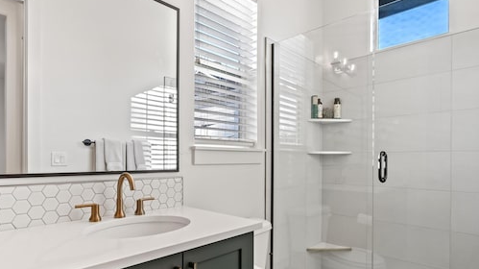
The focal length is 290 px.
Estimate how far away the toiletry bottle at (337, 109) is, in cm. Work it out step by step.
Opposite edges: (337, 97), (337, 118)
Physical span ~ 18.0 cm
Apparent span = 118 - 97 = 21 px
Distance = focal length * physical span / apparent span = 290 * 18.0 / 21 = 248.6 cm
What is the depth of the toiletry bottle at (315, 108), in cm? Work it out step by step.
Opposite edges: (314, 94), (313, 118)
Physical span ~ 20.4 cm
Apparent span = sqrt((314 - 313)**2 + (118 - 94)**2) = 24 px
Distance = focal length * physical span / apparent span = 290 * 20.4 / 24 = 246.5 cm
